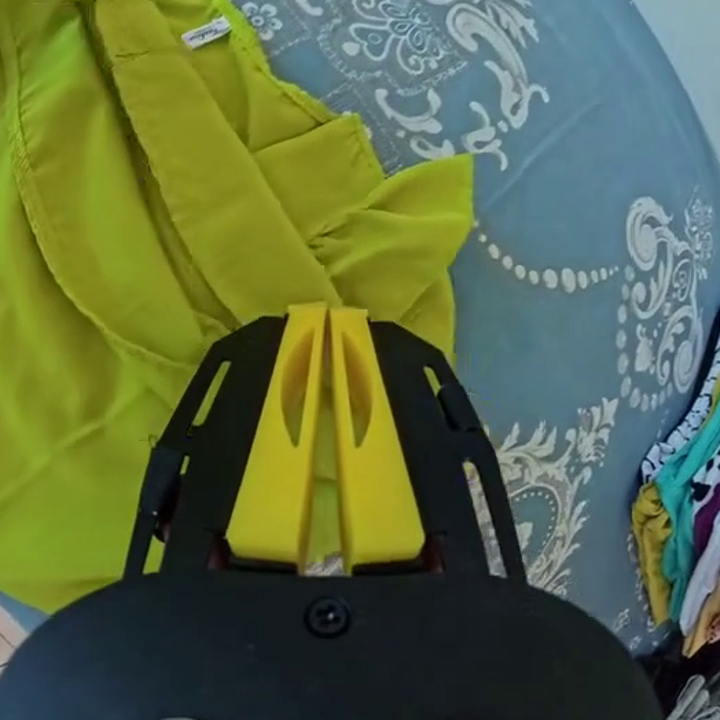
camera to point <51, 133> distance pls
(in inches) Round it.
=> approx. 5 in
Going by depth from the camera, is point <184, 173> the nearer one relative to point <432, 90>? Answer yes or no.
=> yes
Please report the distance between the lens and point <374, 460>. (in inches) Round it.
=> approx. 3 in
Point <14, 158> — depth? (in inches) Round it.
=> approx. 5 in
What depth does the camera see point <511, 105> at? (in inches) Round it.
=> approx. 10 in
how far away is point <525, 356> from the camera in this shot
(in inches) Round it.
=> approx. 10 in
